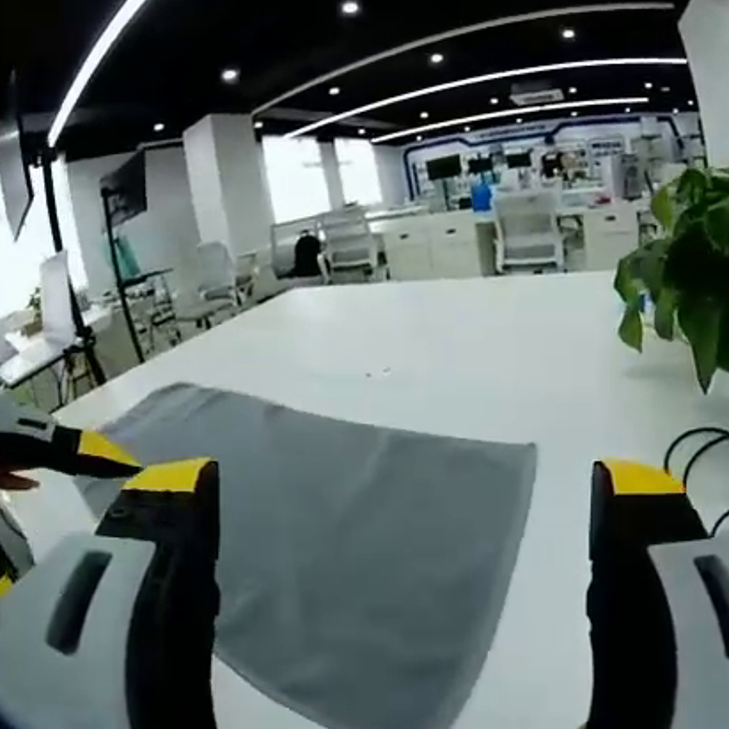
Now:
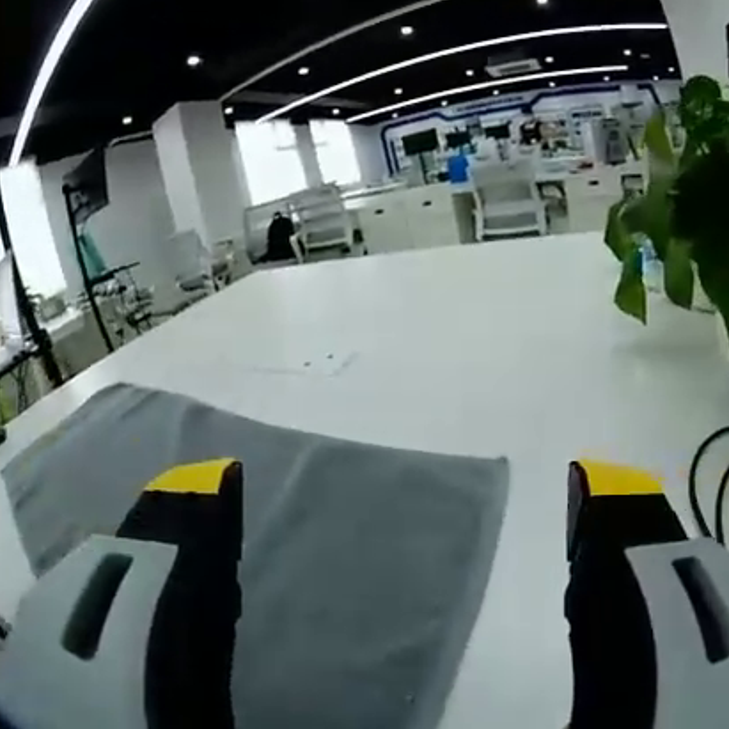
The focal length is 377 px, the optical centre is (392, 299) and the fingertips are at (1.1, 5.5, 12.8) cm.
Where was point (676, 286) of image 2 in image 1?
[662, 324]
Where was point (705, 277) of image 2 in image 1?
[682, 319]
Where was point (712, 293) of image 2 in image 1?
[686, 331]
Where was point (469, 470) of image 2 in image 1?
[505, 452]
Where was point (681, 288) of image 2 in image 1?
[666, 326]
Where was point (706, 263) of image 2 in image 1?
[685, 308]
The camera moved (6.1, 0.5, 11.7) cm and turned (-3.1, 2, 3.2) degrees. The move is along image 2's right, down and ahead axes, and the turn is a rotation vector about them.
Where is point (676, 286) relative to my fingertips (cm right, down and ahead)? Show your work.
Match in image 1: (662, 324)
Lens distortion: too large to triangulate
Depth ≈ 25.1 cm
Right of the camera ≈ 23.9 cm
Down from the camera ≈ -1.1 cm
From the fingertips = (right, down, depth) - fingertips = (23.9, -1.1, 25.1) - (1.1, 5.5, 12.8) = (22.8, -6.6, 12.3) cm
Between the fingers? no
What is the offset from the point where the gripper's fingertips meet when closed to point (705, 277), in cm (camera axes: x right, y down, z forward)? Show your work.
Match in image 1: (682, 319)
Lens distortion: too large to triangulate
Depth ≈ 22.2 cm
Right of the camera ≈ 24.7 cm
Down from the camera ≈ -1.7 cm
From the fingertips = (right, down, depth) - fingertips = (24.7, -1.7, 22.2) - (1.1, 5.5, 12.8) = (23.6, -7.2, 9.4) cm
Between the fingers? no
